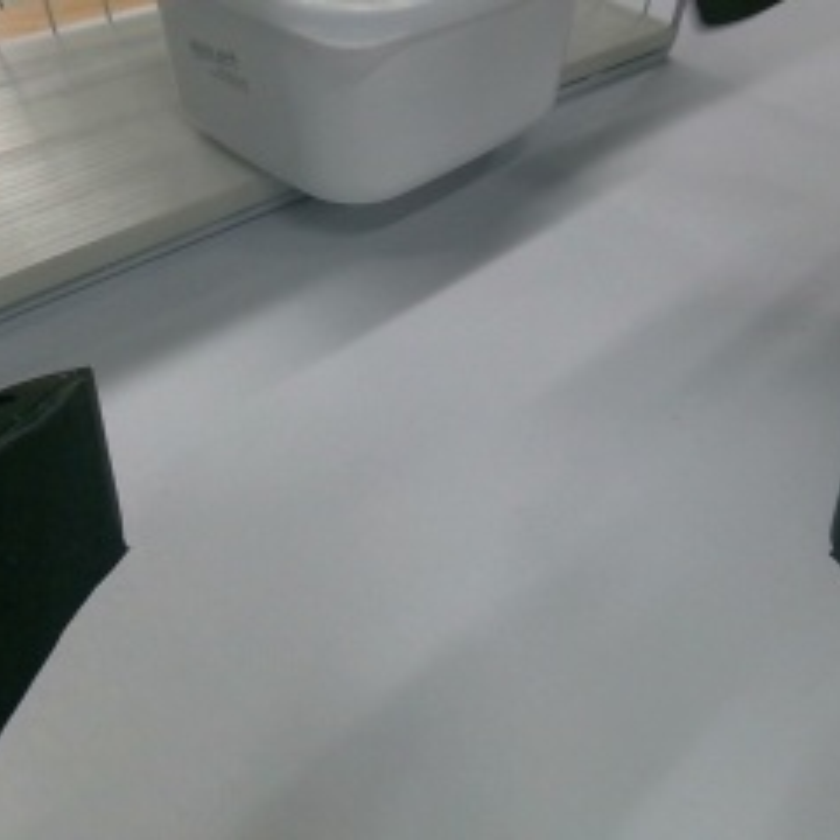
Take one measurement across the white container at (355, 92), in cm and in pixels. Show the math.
True span ≈ 12.6 cm
Edge pixels: (183, 101), (551, 101)
Apparent span = 551 − 183 = 368 px
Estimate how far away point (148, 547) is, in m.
0.173
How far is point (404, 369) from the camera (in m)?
0.217
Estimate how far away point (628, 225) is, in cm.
27.1
